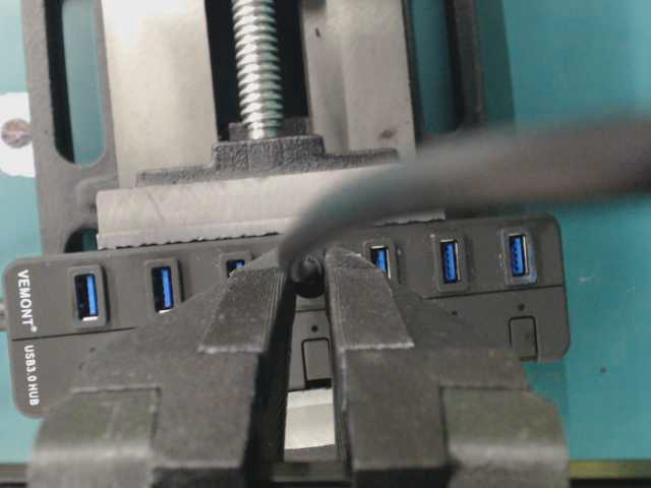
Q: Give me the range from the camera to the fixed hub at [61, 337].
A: 18.6 cm.
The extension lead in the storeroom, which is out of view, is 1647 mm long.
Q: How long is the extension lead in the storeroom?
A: The extension lead in the storeroom is 1647 mm long.
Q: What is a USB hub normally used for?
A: It is used to connect several USB devices to one computer port.
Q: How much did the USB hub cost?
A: Can't tell from the photo.
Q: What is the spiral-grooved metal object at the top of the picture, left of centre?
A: It is a threaded metal screw.
